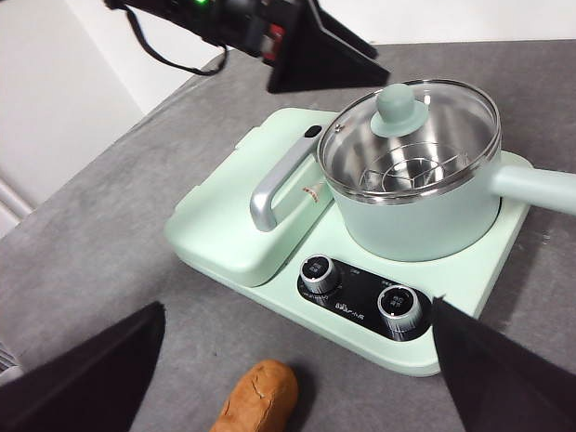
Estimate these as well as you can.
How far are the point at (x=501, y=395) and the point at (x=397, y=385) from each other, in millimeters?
307 mm
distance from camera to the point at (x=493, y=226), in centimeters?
37.7 cm
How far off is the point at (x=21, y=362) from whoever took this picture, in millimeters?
552 mm
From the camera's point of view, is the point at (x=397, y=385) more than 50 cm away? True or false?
false
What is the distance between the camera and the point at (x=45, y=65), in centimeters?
126.8 cm
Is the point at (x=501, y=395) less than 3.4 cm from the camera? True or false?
false
